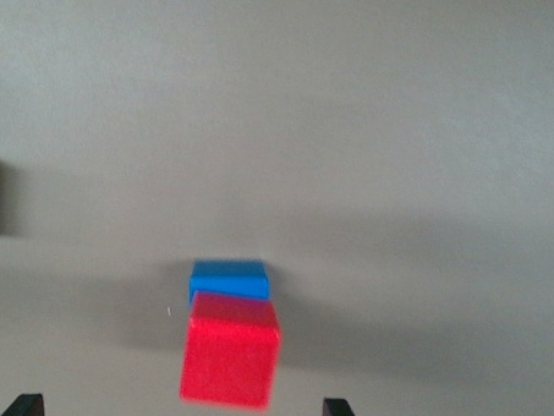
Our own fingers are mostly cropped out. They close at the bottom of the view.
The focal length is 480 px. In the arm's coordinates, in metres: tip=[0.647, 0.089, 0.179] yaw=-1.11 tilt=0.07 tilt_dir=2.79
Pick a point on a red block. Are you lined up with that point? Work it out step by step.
Red block: at (229, 351)
Going straight down, the gripper lands at: (207, 313)
Error right in the picture ≈ 0.012 m
Error up in the picture ≈ -0.019 m
Picture right, in the arm's axes = (cos(yaw), sin(yaw)) = (cos(-1.11), sin(-1.11)) = (0.445, -0.896)
Picture up, in the arm's axes = (-sin(yaw), cos(yaw)) = (0.896, 0.445)
Move = error right × picture right + error up × picture up = 0.012 × (0.445, -0.896) + (-0.019) × (0.896, 0.445) = (-0.012, -0.019) m
Goal = tip + move = (0.647, 0.089) + (-0.012, -0.019) = (0.635, 0.070) m
Length of the move = √((-0.012)² + (-0.019)²) = 0.022 m
Lined up (within 0.02 m)? 0.022 ≥ 0.02, so no
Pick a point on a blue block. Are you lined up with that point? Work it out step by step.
Blue block: at (229, 278)
Going straight down, the gripper lands at: (207, 313)
Error right in the picture ≈ 0.012 m
Error up in the picture ≈ 0.010 m
Picture right, in the arm's axes = (cos(yaw), sin(yaw)) = (cos(-1.11), sin(-1.11)) = (0.445, -0.896)
Picture up, in the arm's axes = (-sin(yaw), cos(yaw)) = (0.896, 0.445)
Move = error right × picture right + error up × picture up = 0.012 × (0.445, -0.896) + 0.010 × (0.896, 0.445) = (0.014, -0.006) m
Goal = tip + move = (0.647, 0.089) + (0.014, -0.006) = (0.661, 0.083) m
Length of the move = √(0.014² + (-0.006)²) = 0.015 m
Lined up (within 0.02 m)? 0.015 < 0.02, so yes
